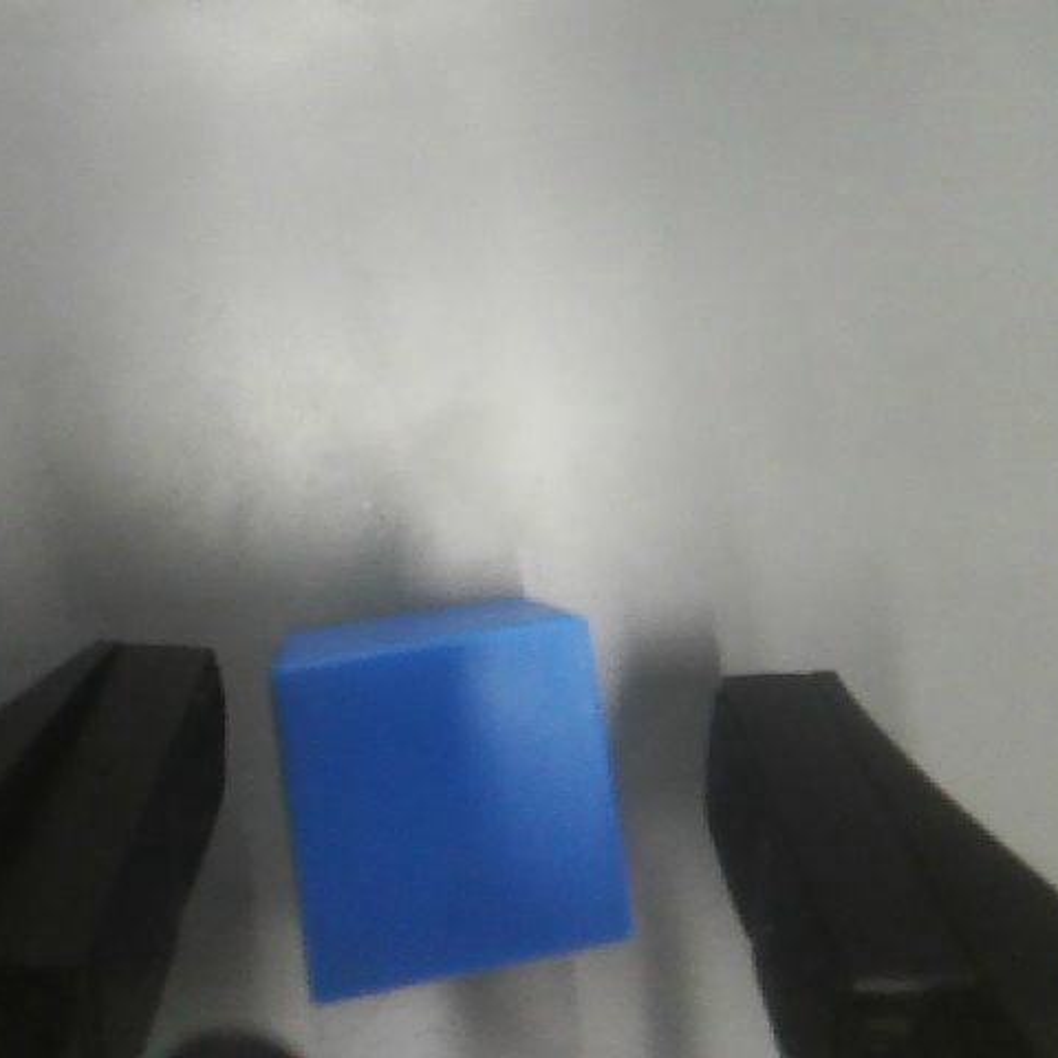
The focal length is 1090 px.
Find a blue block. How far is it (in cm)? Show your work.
Location: (450, 827)
Edge pixels: (288, 818), (614, 773)
Size in pixels = sqrt((614 - 288)^2 + (818 - 773)^2) = 329 px
Actual size ≈ 3.5 cm
Depth = focal length * actual size / size in pixels = 1090 * 3.5 / 329 = 11.6 cm
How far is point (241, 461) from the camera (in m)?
0.15
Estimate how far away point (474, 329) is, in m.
0.15
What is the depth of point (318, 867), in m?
0.11
